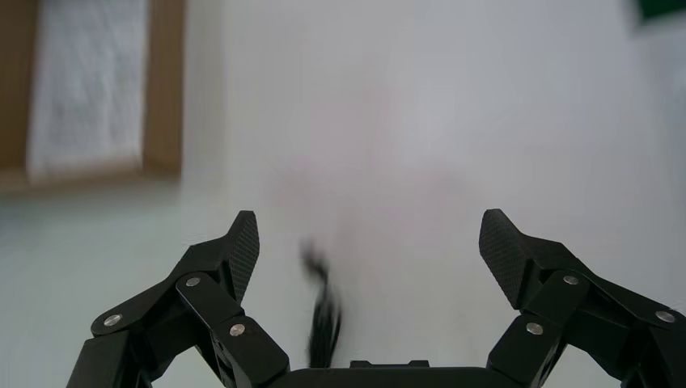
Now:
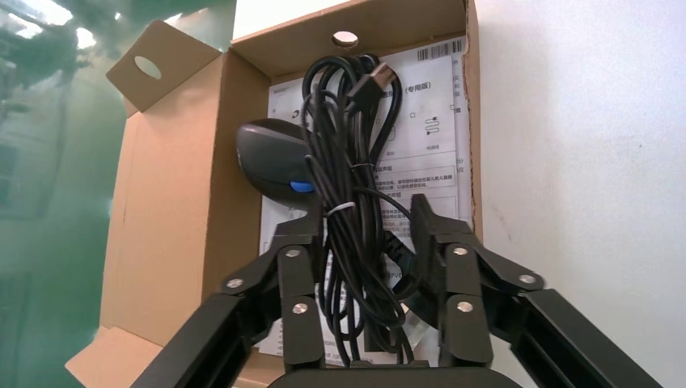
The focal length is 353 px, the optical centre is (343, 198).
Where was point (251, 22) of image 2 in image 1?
out of view
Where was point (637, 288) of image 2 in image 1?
[280, 61]
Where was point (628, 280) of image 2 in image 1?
[276, 57]
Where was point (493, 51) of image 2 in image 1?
out of view
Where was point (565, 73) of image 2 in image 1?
out of view
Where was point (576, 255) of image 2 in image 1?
[251, 50]
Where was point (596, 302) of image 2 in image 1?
[260, 74]
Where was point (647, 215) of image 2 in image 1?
[286, 19]
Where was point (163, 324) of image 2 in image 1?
out of view
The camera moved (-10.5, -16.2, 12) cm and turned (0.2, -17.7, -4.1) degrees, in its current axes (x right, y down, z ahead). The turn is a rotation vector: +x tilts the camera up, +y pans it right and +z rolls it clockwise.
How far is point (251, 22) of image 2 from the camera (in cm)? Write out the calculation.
Same point in image 1: out of view, so can't triangulate
Depth ≈ 35.9 cm
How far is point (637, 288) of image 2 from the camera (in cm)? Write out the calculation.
Same point in image 1: (280, 61)
Lens distortion: small
Without the rotation = (280, 61) rotated by (-0.2, 17.7, 4.1) degrees = (400, 63)
Parallax in x = 400 − 637 = -237 px
Pixels from centre = 400 − 343 = 57 px
Depth = (focal length × move right − pixels from centre × move ahead) / parallax = (353 × (-10.5) − 57 × 12) / (-237) = (-3706.5 − 684) / (-237) = -4390.5 / (-237) = 18.5 cm
